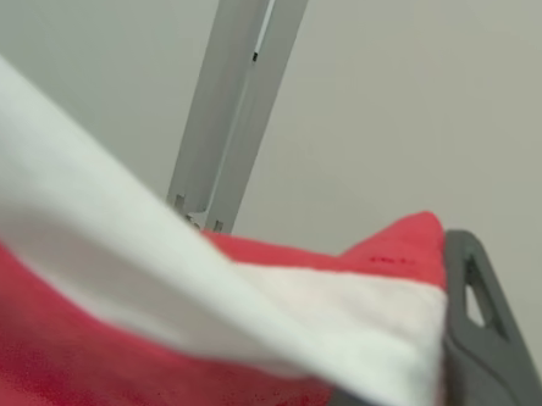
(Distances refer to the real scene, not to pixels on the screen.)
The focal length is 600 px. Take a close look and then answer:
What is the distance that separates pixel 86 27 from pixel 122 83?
0.065 metres

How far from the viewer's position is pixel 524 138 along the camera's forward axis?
0.467 metres

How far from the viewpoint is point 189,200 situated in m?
0.658

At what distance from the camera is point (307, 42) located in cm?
54.1

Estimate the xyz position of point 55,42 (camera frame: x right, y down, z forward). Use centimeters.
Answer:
(-21.4, -16.4, 67.7)

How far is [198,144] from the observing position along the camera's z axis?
63.3 cm

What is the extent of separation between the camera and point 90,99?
676 millimetres

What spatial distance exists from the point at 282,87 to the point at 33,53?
0.945 ft

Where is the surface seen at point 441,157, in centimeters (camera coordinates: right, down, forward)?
(14.7, -3.9, 50.8)

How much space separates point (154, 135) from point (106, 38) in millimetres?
104

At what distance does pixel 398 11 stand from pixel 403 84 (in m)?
0.060

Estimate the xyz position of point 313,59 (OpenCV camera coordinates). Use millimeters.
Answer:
(38, -128, 542)

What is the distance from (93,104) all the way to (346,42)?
0.950ft

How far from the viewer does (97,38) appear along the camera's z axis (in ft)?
2.132

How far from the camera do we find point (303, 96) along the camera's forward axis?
558mm

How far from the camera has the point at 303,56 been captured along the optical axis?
0.547m

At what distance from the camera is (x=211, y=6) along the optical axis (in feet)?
1.898
